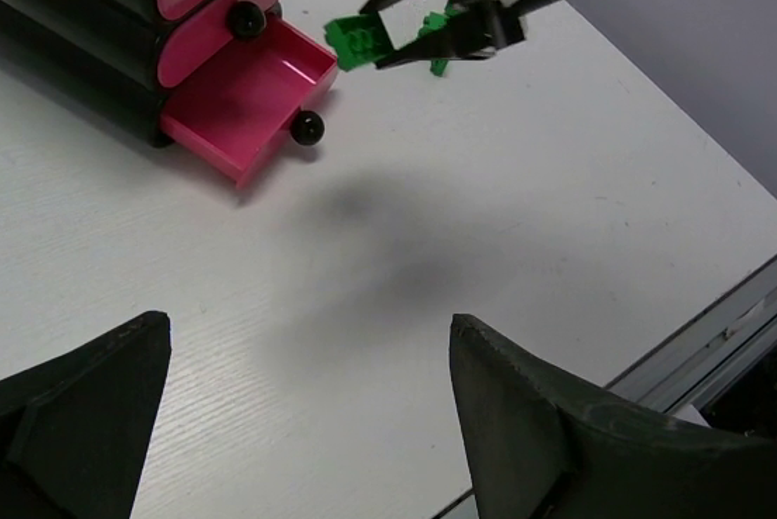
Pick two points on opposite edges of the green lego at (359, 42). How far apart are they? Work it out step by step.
Physical size ≈ 3.0 cm
Endpoints: (347, 18), (369, 62)
Apparent size = √((369 − 347)² + (62 − 18)²) = 49 px
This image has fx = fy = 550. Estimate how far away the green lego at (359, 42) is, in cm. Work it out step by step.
Distance from the camera = focal length × physical size ÷ apparent size = 550 × 3.0 ÷ 49 = 33.7 cm
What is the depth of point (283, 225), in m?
0.457
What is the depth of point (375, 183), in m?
0.503
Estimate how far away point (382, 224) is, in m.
0.482
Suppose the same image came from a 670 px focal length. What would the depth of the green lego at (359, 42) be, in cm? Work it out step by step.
Distance from the camera = focal length × physical size ÷ apparent size = 670 × 3.0 ÷ 49 = 41.0 cm
